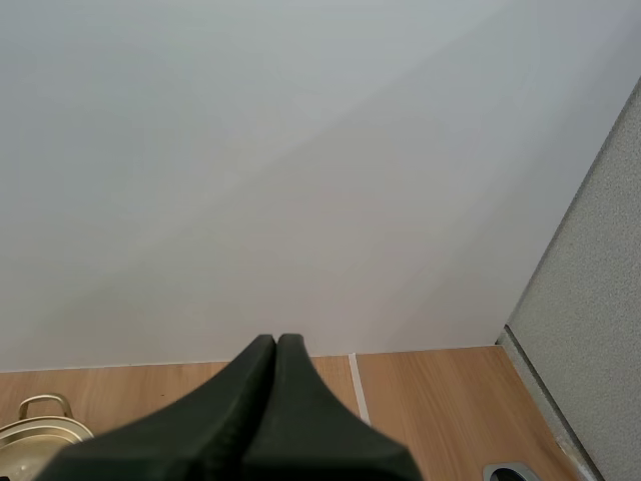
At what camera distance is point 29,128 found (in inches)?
13.92

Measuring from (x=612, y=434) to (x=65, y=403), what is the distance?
0.665 metres

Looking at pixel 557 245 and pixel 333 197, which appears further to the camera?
pixel 557 245

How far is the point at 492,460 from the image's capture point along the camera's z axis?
1.703 ft

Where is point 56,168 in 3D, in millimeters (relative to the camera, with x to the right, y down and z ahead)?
(-264, -75, 381)

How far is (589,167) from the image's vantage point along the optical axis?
0.460 m

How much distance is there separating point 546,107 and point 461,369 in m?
0.414

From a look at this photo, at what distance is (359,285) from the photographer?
1.771ft

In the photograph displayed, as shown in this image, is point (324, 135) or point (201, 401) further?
point (324, 135)

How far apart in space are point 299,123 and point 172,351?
40.6 centimetres

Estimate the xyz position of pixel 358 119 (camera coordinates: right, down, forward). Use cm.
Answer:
(3.5, -12.4, 38.6)

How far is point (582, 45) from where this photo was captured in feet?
1.202

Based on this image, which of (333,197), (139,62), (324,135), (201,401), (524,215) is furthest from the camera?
(524,215)

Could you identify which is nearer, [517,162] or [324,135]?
[324,135]

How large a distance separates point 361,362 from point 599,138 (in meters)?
0.444

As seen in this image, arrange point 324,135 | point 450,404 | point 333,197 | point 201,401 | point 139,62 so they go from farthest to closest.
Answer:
1. point 450,404
2. point 333,197
3. point 324,135
4. point 139,62
5. point 201,401

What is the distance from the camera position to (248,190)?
42.3 centimetres

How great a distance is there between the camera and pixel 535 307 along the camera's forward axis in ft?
1.901

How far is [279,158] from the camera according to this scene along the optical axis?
0.404m

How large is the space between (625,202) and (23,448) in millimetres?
722

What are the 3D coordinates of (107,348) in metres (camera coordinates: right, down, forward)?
(-0.317, 0.153, 0.567)

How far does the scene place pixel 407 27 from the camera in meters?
0.337

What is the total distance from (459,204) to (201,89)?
1.031ft
